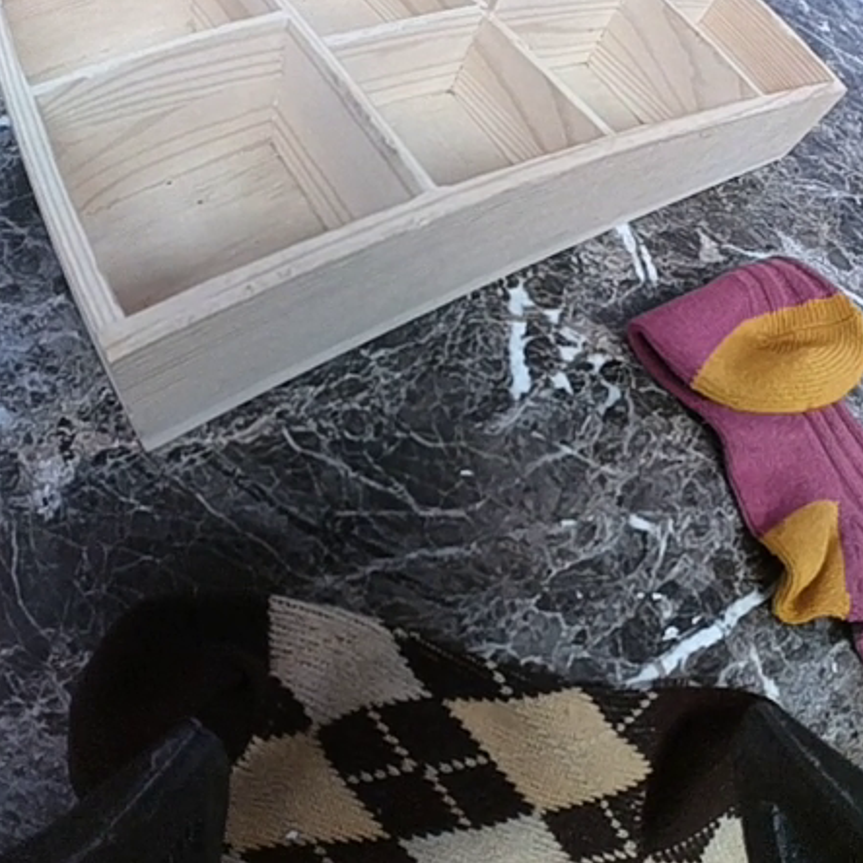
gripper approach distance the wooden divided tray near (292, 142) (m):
0.141
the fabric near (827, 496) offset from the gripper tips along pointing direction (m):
0.114
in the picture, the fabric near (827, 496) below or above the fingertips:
above
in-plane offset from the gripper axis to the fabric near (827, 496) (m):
right: 0.122 / down: 0.028
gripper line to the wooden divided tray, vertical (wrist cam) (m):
up: 0.082
